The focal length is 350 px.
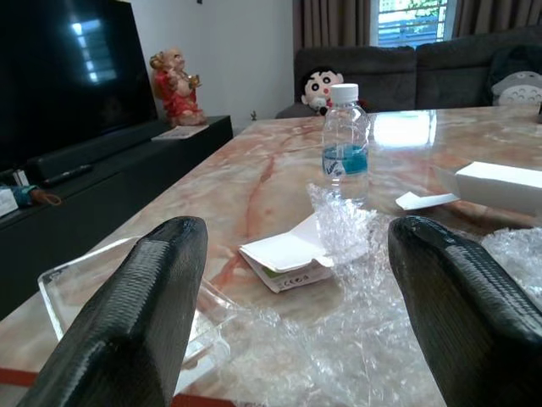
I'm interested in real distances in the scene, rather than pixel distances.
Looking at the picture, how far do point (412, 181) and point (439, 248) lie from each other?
398 mm

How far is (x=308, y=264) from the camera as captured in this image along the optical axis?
25.6cm

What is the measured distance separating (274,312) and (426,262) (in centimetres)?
17.9

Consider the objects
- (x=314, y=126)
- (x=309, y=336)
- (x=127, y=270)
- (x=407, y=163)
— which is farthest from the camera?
(x=314, y=126)

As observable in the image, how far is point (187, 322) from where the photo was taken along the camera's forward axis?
0.085 m

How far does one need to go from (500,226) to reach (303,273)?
0.192 metres

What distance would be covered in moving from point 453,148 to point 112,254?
52.3cm

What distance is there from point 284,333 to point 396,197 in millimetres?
245

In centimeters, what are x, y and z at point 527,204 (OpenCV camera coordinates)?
(19.1, 0.1, 25.9)

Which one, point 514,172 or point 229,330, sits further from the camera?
point 514,172

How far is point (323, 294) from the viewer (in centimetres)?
25.4

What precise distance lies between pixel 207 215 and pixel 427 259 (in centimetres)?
35.5

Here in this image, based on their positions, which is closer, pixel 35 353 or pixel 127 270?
pixel 127 270

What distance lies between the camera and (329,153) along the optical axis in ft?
1.208

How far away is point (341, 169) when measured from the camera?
0.363m

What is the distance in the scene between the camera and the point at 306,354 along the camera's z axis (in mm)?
206

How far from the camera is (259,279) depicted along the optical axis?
0.282 meters

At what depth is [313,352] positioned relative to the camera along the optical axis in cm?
20.6

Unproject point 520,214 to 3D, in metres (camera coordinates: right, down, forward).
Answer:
(0.229, 0.011, 0.319)

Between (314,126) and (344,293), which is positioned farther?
(314,126)

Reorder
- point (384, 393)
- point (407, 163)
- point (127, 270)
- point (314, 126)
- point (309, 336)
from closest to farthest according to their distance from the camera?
point (127, 270), point (384, 393), point (309, 336), point (407, 163), point (314, 126)

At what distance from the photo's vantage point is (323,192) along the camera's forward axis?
0.253 meters

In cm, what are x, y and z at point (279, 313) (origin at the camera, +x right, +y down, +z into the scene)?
(0.3, 7.8, 24.1)
